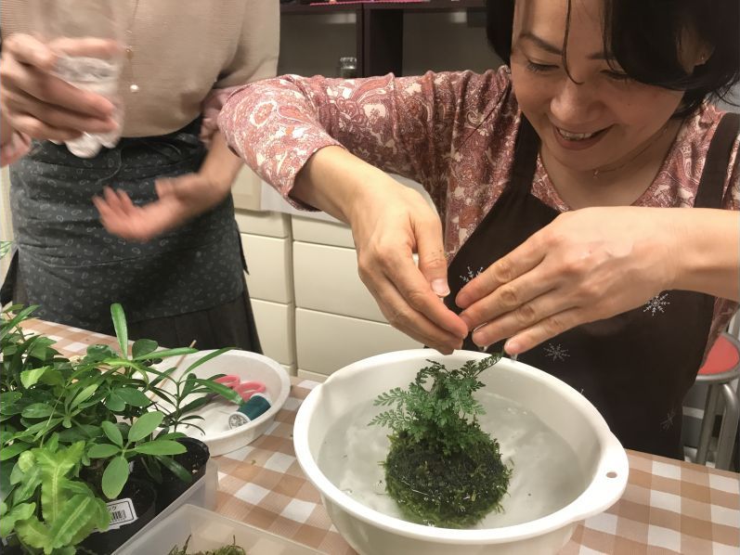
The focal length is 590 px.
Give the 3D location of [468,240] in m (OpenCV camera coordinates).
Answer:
(0.16, -0.06, 0.93)

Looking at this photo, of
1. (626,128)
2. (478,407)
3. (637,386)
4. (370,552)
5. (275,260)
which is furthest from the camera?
(275,260)

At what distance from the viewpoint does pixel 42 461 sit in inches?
18.3

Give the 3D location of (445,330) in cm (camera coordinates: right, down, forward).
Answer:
(7, 5, 58)

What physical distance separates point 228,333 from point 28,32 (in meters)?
0.66

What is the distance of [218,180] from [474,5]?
92 centimetres

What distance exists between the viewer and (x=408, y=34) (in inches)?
74.3

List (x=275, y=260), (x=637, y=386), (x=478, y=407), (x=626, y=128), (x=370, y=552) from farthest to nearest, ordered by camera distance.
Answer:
(x=275, y=260), (x=637, y=386), (x=626, y=128), (x=478, y=407), (x=370, y=552)

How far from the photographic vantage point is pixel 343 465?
607 millimetres

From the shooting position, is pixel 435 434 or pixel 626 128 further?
pixel 626 128

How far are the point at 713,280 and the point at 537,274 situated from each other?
0.58ft

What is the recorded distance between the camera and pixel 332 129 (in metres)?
0.95

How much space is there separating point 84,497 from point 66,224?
2.43 feet

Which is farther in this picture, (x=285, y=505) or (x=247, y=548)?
(x=285, y=505)

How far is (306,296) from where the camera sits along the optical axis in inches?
79.1

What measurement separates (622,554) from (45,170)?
1043mm

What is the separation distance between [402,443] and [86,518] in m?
0.30

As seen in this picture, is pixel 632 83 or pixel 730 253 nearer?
pixel 730 253

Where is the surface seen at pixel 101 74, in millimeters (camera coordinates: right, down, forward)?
(-327, -247, 715)

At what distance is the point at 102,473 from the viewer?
52 centimetres

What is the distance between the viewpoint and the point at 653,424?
89 centimetres

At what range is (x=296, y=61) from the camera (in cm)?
209

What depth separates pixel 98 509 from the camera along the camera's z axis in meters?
0.45
